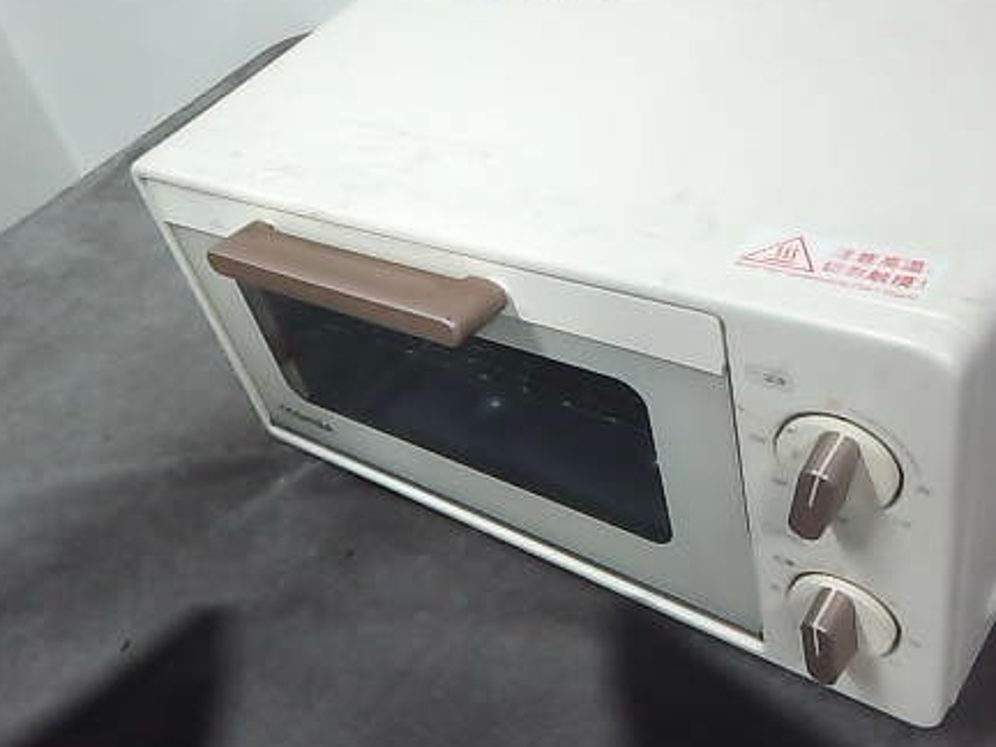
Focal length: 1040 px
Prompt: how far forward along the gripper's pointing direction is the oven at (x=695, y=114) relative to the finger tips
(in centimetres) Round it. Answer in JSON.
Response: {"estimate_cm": 28}

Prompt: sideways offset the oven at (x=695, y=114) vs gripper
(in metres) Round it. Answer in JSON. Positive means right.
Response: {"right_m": 0.10}

